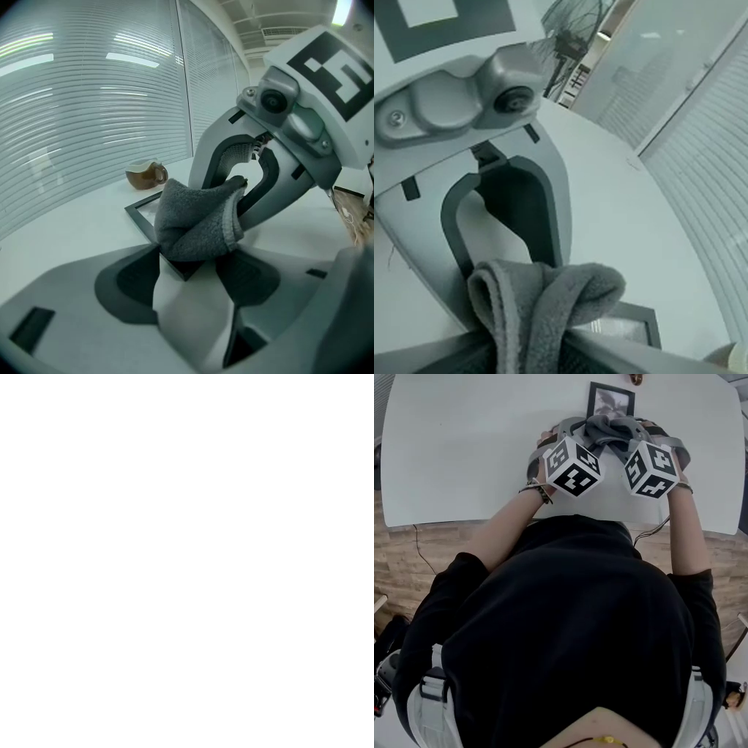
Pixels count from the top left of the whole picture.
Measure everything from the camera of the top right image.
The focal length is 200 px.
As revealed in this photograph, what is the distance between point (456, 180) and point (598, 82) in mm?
1406

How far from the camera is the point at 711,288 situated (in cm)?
31.3

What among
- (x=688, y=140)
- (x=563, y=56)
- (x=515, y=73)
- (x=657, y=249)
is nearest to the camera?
(x=515, y=73)

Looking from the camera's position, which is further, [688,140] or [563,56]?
[563,56]

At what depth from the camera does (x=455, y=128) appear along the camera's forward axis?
2.64 inches

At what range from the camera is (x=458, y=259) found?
2.91 inches

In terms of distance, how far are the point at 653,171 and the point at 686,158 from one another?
109mm

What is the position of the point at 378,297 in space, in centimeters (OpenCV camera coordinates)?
(-11.9, 6.6, 8.1)

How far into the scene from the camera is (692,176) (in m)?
0.472

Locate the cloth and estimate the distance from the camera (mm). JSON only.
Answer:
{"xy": [540, 308], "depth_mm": 77}

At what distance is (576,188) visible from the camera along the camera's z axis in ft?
0.965

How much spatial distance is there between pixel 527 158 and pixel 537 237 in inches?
2.20

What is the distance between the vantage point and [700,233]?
1.298 feet

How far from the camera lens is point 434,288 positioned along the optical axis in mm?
65

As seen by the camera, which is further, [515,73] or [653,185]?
[653,185]

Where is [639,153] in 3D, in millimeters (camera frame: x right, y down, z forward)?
(258, -117, 657)

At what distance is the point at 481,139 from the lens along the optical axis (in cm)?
8.7

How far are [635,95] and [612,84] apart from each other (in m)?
0.302
